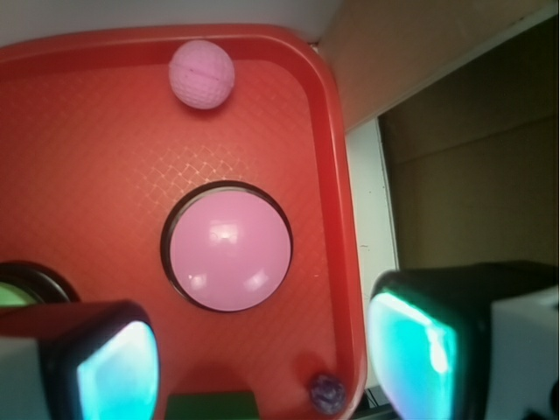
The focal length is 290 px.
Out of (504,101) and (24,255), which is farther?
(24,255)

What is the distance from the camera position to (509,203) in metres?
0.16

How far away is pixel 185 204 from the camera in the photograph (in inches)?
6.93

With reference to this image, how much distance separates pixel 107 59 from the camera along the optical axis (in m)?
0.20

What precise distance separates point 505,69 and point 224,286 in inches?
8.12

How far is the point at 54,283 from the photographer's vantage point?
0.18 metres

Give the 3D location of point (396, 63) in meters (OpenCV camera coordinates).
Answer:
(0.069, -0.079, 0.146)

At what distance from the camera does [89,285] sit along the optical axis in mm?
190

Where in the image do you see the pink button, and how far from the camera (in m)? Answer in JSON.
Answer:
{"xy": [229, 250], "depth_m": 0.172}

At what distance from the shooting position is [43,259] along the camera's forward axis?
185 mm

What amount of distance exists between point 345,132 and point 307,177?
43 millimetres

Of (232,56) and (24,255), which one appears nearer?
(24,255)

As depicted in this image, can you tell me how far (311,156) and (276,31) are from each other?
0.319ft

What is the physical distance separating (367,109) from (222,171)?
107 millimetres

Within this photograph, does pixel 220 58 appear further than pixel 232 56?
No

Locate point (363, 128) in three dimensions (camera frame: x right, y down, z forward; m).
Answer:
(0.083, -0.073, 0.243)

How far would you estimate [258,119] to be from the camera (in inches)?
8.60

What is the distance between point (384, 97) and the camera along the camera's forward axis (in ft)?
0.53
